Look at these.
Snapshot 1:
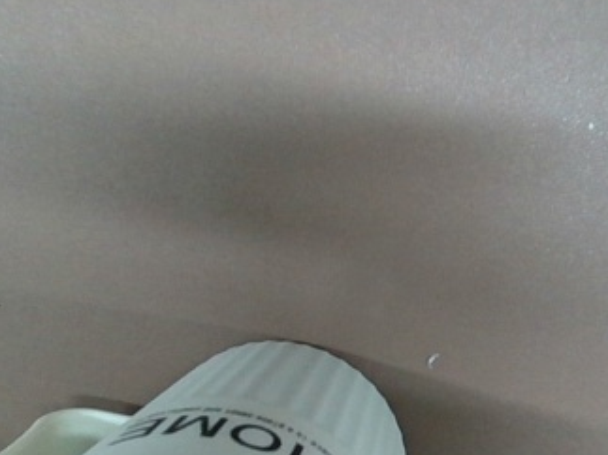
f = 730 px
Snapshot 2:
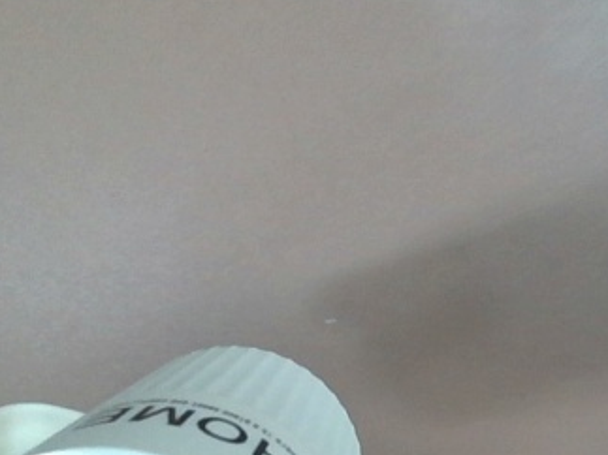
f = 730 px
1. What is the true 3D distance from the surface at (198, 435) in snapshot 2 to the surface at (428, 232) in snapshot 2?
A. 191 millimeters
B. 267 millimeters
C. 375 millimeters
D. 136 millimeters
A
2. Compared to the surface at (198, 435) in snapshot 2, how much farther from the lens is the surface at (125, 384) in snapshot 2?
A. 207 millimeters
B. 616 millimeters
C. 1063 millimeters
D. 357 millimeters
A
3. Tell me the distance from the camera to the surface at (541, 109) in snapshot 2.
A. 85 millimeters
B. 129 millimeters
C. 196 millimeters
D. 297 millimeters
D
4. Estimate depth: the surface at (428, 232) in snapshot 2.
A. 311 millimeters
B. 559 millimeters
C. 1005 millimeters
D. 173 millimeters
A
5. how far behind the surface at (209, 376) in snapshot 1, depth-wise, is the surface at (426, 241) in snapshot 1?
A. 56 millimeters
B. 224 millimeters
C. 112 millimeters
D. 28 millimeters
D
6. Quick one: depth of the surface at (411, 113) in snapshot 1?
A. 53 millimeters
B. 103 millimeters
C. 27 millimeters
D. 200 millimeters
D
